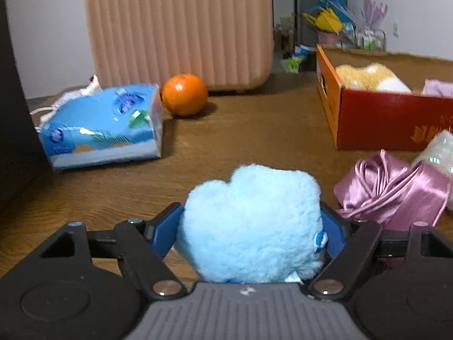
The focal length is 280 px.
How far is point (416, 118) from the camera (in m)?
0.255
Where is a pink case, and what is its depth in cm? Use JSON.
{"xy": [169, 13], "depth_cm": 36.9}
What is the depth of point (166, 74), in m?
0.417
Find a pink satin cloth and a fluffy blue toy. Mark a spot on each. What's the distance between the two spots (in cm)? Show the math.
Pink satin cloth: pixel (391, 193), depth ≈ 15.2 cm
Fluffy blue toy: pixel (253, 228), depth ≈ 12.2 cm
Difference in the image plane ≈ 8.5 cm
Depth difference = 15.2 - 12.2 = 3.0 cm
Straight-line distance = √(difference in the image plane² + depth difference²) = √(8.5² + 3.0²) = 9.0 cm
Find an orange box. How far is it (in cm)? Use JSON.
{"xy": [364, 119], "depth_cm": 26.5}
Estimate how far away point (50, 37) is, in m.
2.354
